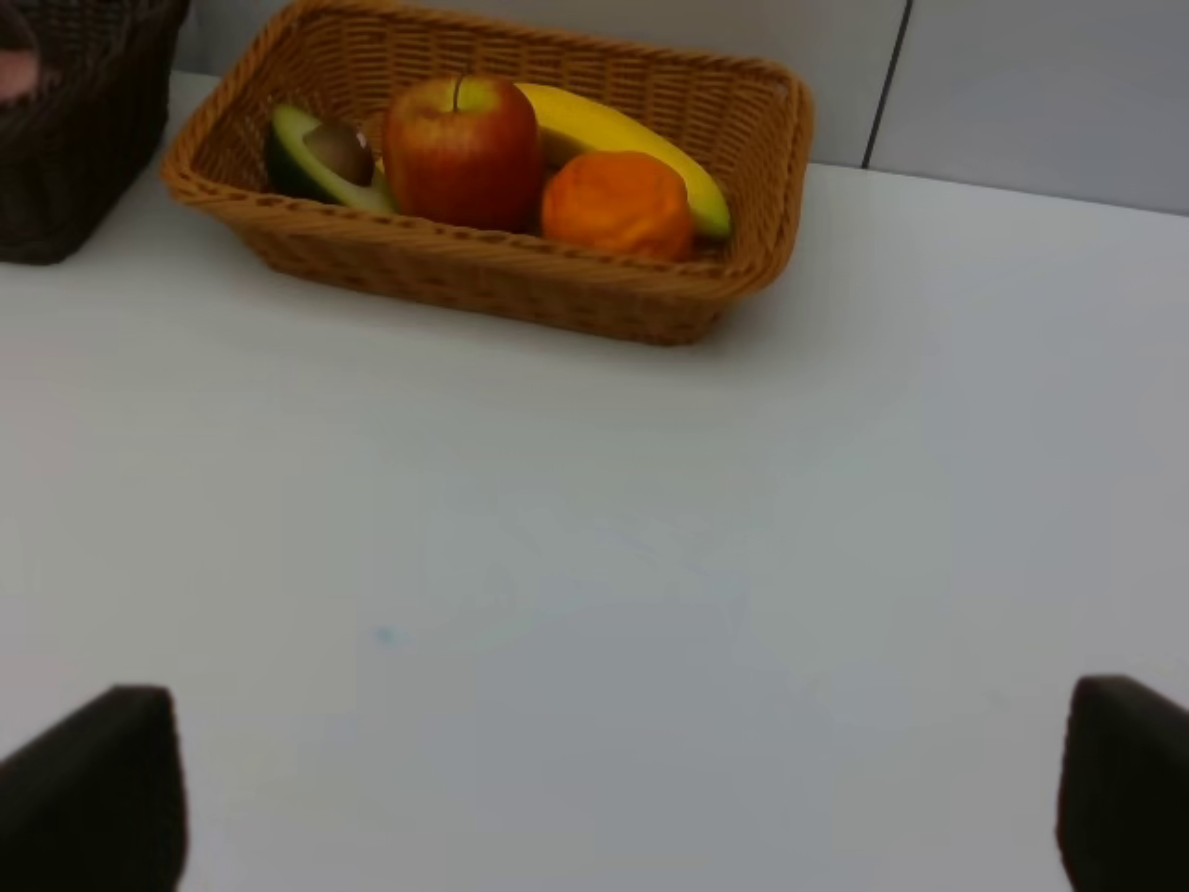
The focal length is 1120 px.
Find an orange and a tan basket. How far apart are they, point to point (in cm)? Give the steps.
Orange: at (621, 203), depth: about 52.5 cm
Tan basket: at (331, 56), depth: about 62.9 cm
Offset across the image: about 19.0 cm
Depth offset = 62.9 - 52.5 = 10.4 cm
Straight-line distance = sqrt(offset across the image^2 + depth offset^2) = sqrt(19.0^2 + 10.4^2) = 21.7 cm
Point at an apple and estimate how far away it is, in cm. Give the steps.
Location: (465, 162)
Edge pixels: (383, 142), (542, 158)
Span in pixels = sqrt((542 - 383)^2 + (158 - 142)^2) = 160 px
True span: about 7.7 cm
Depth = focal length * true span / span in pixels = 1120 * 7.7 / 160 = 53.9 cm
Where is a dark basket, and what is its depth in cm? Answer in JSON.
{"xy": [77, 140], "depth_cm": 53.5}
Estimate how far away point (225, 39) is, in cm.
67.1
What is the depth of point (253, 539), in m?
0.467
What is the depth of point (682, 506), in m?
0.492
